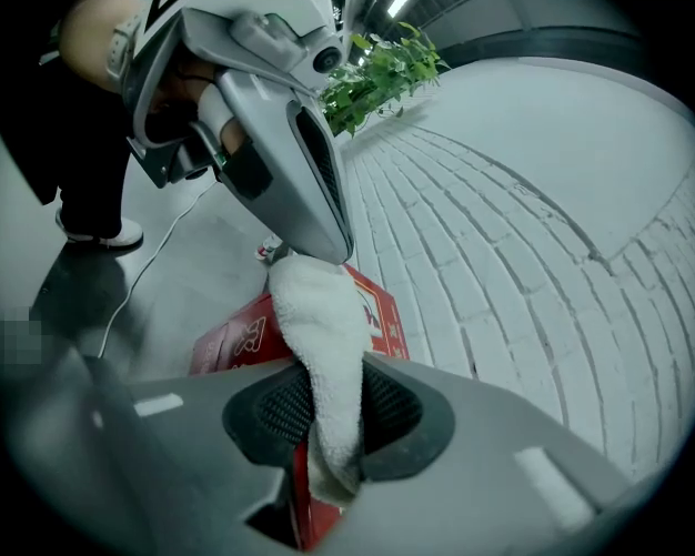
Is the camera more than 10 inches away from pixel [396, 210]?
yes
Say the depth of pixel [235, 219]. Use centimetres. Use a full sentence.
From the viewpoint of this photo, pixel [235, 219] is 74.2 centimetres away.
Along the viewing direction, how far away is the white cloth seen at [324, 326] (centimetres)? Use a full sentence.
The white cloth seen at [324, 326] has a depth from the camera of 8.7 centimetres.
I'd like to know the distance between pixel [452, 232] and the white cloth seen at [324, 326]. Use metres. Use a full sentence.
Pixel [452, 232] and the white cloth seen at [324, 326] sit about 0.389 metres from each other.
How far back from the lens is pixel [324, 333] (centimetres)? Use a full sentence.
The camera is separated from pixel [324, 333] by 8.6 centimetres.
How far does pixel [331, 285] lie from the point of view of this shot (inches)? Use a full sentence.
Looking through the camera, pixel [331, 285] is about 3.8 inches away.
